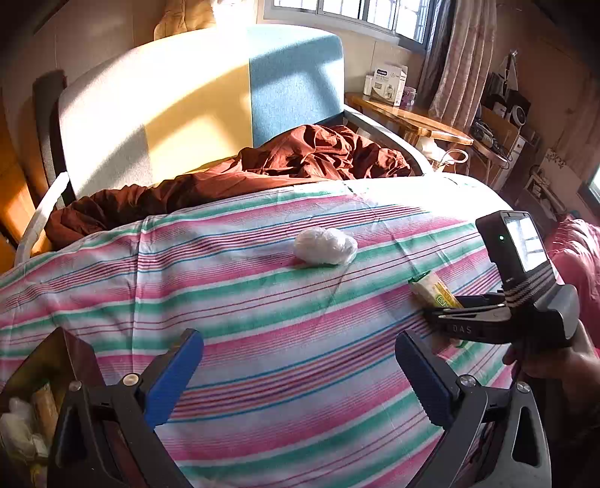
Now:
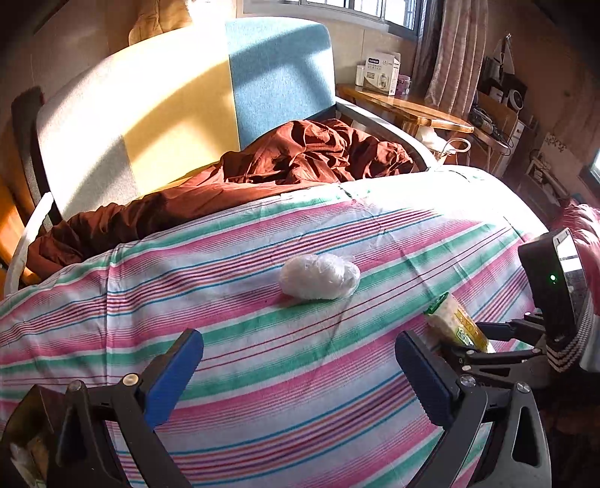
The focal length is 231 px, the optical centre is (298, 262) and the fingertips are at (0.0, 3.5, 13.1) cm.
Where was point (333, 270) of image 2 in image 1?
[337, 240]
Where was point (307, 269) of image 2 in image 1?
[316, 238]
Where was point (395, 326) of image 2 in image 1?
[385, 290]
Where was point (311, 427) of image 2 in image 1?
[315, 363]
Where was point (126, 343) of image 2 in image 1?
[155, 295]
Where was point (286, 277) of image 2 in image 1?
[299, 243]
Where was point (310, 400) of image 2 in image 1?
[315, 341]
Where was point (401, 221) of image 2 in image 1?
[393, 213]
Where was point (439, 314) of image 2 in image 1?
[422, 283]
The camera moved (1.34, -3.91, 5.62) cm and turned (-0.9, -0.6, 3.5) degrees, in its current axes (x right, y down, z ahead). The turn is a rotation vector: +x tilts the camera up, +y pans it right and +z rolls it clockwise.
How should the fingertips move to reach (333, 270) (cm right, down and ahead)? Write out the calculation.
In image 1: (337, 240)
Lens distortion: small
With the camera's turn undone = (337, 240) rotated by (0.9, 0.6, -3.5) degrees = (338, 234)
Shift in y = 234 - 270 = -36 px
Pixels from centre = 234 - 262 = -28 px
Depth = (focal length × move down - pixels from centre × move ahead) / shift = (231 × (-3.91) - (-28) × 5.62) / (-36) = (-903.21 - (-157.36)) / (-36) = -745.85 / (-36) = 20.7 cm
Right of the camera = (x - centre x) × depth / focal length = (333 - 298) × 20.7 / 231 = 3.1 cm
Down from the camera = (y - centre y) × depth / focal length = (270 - 262) × 20.7 / 231 = 0.7 cm
Offset = (right, down, depth) - fingertips = (3.1, 0.7, 20.7) - (0.0, 3.5, 13.1) = (3.1, -2.8, 7.6) cm
Is that point where the fingertips would close? no
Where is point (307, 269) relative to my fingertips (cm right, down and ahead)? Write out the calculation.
In image 1: (316, 238)
Lens distortion: small
With the camera's turn undone = (316, 238) rotated by (0.9, 0.6, -3.5) degrees = (317, 233)
Shift in y = 233 - 269 = -36 px
Pixels from centre = 233 - 262 = -29 px
Depth = (focal length × move down - pixels from centre × move ahead) / shift = (231 × (-3.91) - (-29) × 5.62) / (-36) = (-903.21 - (-162.98)) / (-36) = -740.23 / (-36) = 20.6 cm
Right of the camera = (x - centre x) × depth / focal length = (307 - 298) × 20.6 / 231 = 0.8 cm
Down from the camera = (y - centre y) × depth / focal length = (269 - 262) × 20.6 / 231 = 0.6 cm
Offset = (right, down, depth) - fingertips = (0.8, 0.6, 20.6) - (0.0, 3.5, 13.1) = (0.8, -2.9, 7.5) cm
Is that point where the fingertips would close? no
